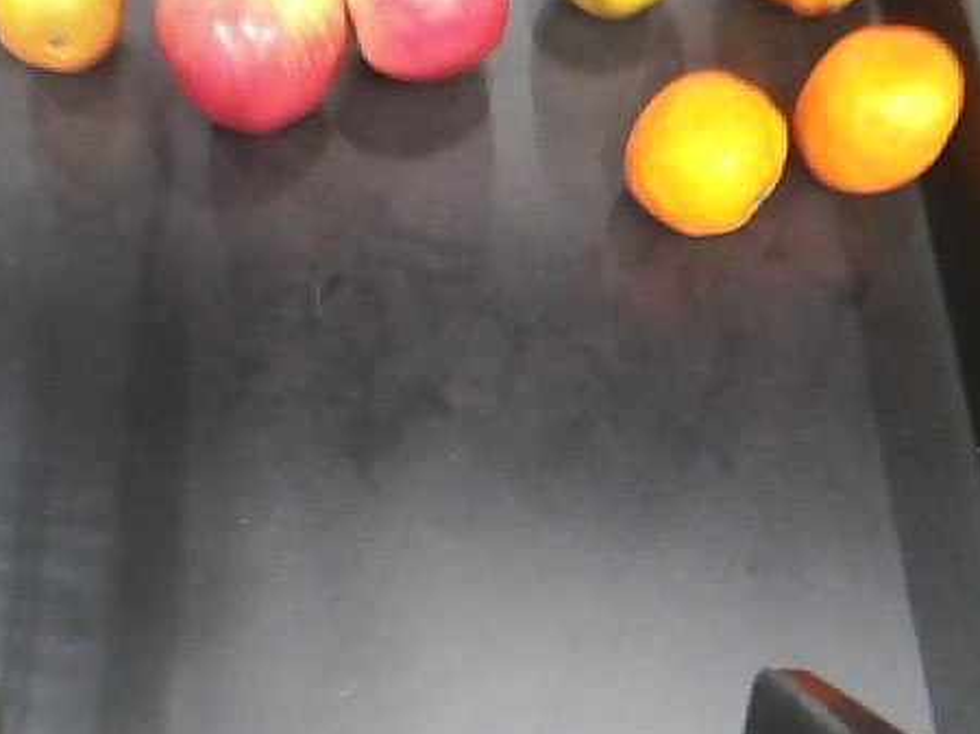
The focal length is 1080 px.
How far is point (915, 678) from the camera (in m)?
0.47
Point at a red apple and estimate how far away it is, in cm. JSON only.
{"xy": [255, 57], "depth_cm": 52.3}
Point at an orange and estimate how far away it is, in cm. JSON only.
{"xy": [880, 101], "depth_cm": 50.5}
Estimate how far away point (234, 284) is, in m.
0.55
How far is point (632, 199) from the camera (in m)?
0.56
